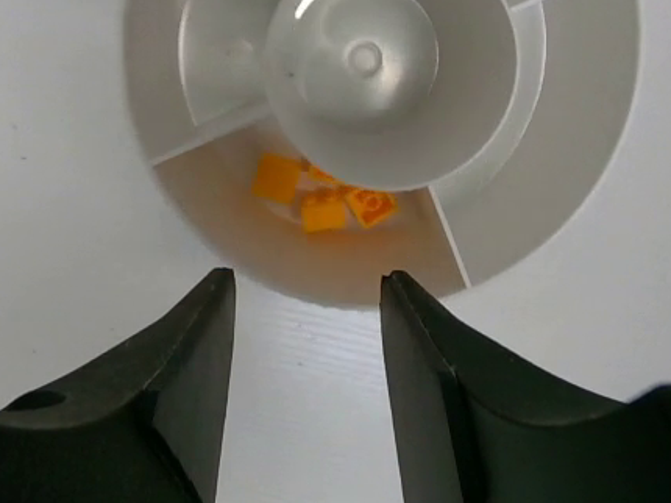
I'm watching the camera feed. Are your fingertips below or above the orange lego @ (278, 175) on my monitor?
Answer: Below
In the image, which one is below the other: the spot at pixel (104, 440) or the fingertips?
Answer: The spot at pixel (104, 440)
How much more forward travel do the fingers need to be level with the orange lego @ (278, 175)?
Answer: Approximately 8.2 centimetres
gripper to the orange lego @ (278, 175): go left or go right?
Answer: Left
